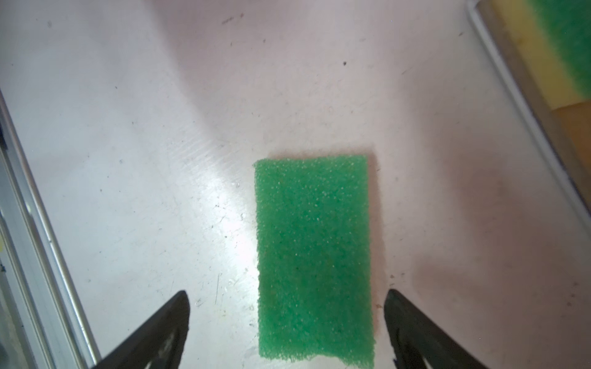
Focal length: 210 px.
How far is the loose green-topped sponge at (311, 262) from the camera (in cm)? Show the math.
True size ≈ 7.6 cm
Edges: (257, 264), (370, 261)
Size in the image = sqrt((370 - 257)^2 + (264 - 261)^2) = 113 px
Depth = focal length * true size / size in the image = 210 * 7.6 / 113 = 14.1 cm
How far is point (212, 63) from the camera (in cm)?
15.8
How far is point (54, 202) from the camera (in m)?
0.181
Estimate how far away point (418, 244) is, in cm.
13.4
